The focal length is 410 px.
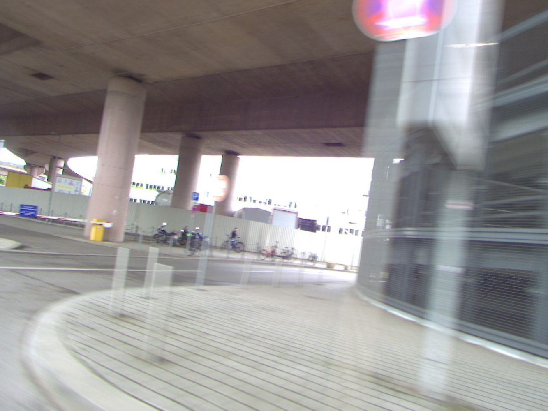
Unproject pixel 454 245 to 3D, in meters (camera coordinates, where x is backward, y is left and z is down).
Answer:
(-3.97, -1.82, 0.39)

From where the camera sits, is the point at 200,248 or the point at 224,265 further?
the point at 200,248

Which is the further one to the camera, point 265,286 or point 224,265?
point 224,265

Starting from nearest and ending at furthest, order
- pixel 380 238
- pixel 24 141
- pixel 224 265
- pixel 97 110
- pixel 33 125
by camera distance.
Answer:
pixel 380 238 < pixel 224 265 < pixel 97 110 < pixel 33 125 < pixel 24 141

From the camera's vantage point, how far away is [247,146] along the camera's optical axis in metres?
35.5

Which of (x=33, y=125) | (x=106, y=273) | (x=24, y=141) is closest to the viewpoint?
(x=106, y=273)

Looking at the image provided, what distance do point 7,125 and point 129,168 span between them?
46.3 meters

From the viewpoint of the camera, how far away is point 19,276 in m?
8.79

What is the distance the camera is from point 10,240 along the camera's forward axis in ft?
55.7

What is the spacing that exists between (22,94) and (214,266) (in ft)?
75.5

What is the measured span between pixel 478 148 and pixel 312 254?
91.0 feet

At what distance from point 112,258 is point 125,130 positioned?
9.09 meters

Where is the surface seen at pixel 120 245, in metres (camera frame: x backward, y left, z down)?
(-21.81, 8.10, 2.04)

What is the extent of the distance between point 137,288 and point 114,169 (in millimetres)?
14527

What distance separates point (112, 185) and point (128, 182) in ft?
2.85

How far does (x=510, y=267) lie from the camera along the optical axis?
24.3 ft

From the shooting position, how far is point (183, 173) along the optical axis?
114 ft

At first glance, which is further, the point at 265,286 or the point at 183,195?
the point at 183,195

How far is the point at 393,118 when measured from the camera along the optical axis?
2.51 meters

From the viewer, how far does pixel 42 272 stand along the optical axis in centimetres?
989

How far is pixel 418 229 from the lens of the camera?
970 centimetres

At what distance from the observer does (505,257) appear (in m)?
7.66

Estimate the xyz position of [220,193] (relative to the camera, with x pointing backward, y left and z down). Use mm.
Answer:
(-9475, 1234, -253)
